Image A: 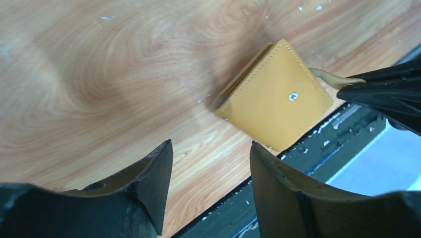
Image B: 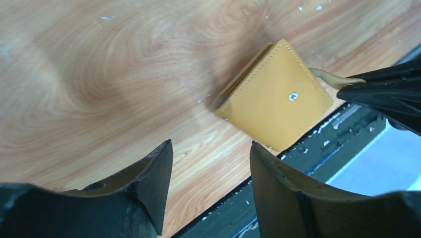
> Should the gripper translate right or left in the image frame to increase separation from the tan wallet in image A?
left
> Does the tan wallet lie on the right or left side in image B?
right
